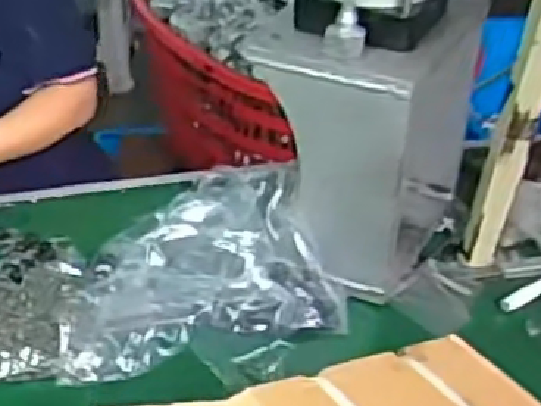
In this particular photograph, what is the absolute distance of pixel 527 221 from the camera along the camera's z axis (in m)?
1.248

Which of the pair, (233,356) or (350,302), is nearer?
(233,356)

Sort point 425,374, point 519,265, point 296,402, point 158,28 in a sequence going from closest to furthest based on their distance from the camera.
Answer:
point 296,402
point 425,374
point 519,265
point 158,28

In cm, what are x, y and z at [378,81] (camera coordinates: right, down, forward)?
(11.1, -12.4, 97.6)

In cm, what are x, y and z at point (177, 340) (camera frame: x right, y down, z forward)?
(-10.2, 15.1, 98.9)

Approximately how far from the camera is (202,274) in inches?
40.20

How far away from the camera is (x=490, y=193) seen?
115.4cm

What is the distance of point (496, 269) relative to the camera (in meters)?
1.225

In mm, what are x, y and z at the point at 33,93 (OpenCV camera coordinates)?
(-320, -147, 1230)

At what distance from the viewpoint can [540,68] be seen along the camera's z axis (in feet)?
3.427

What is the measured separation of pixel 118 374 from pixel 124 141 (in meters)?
1.269

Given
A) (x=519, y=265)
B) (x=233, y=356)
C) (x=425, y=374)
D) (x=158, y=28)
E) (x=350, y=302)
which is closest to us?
(x=425, y=374)

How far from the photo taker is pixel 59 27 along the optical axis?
1.253m

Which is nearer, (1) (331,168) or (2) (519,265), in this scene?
(1) (331,168)

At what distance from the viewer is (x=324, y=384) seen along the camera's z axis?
65.9cm

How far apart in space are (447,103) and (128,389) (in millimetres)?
616

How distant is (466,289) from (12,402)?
589 millimetres

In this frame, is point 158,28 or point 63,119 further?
point 158,28

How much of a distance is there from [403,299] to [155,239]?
1.031 ft

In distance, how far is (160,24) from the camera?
155.6 centimetres

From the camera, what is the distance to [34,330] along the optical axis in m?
0.992

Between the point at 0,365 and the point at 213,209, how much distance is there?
1.030 ft

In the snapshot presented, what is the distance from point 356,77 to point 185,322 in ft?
1.051
